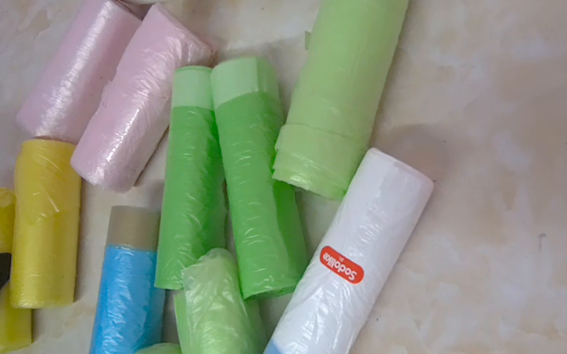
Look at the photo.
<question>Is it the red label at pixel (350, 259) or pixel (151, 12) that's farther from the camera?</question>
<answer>pixel (151, 12)</answer>
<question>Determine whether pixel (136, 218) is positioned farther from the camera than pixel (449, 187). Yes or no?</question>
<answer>yes</answer>
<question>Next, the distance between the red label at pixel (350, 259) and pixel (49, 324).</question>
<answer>~31.6 centimetres</answer>
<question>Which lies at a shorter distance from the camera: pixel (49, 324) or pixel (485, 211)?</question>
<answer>pixel (485, 211)</answer>
